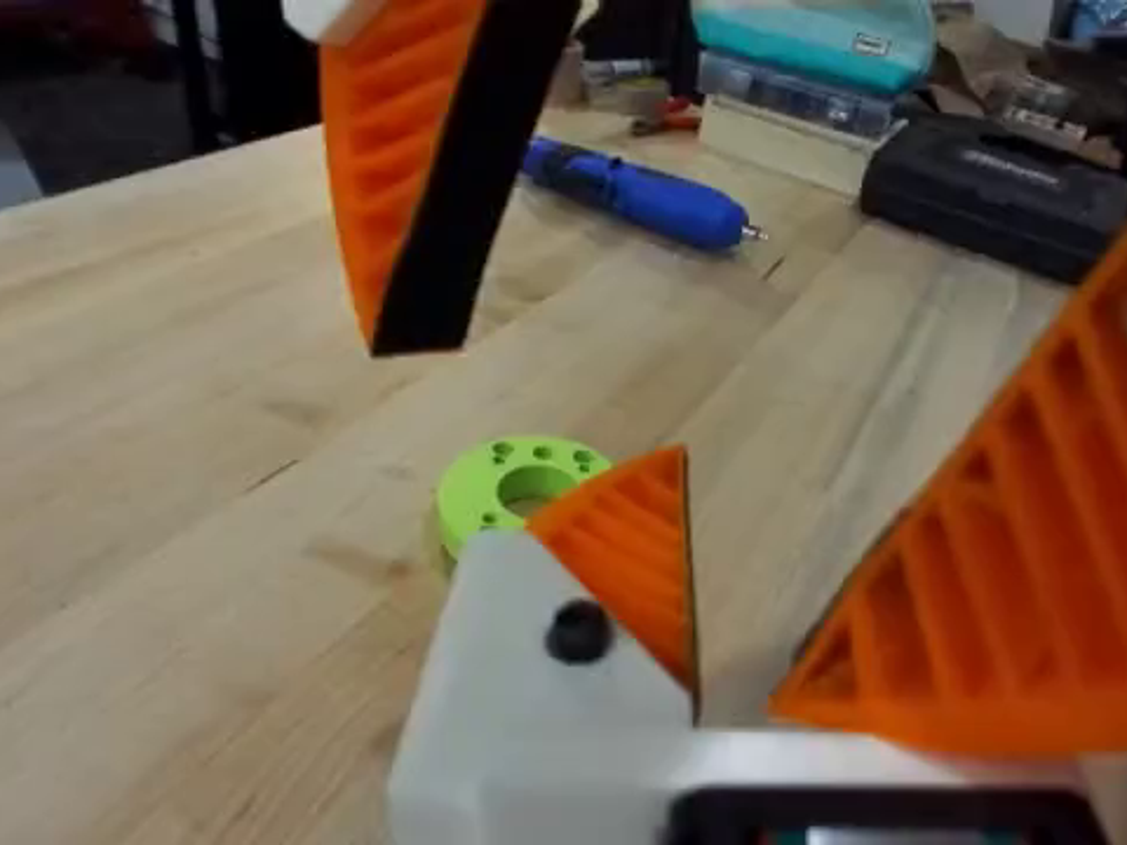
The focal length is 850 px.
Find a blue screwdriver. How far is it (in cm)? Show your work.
Position in the image: (644, 200)
Opposite edges: (631, 223), (650, 170)
Size in pixels = √((650 - 631)² + (223 - 170)²) = 56 px
Actual size ≈ 4.2 cm
Depth = focal length · actual size / size in pixels = 850 · 4.2 / 56 = 63.8 cm
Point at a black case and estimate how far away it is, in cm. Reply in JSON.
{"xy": [1022, 200], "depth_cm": 69.7}
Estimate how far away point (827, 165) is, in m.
0.788
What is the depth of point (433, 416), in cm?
44.3
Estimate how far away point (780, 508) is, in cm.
42.7
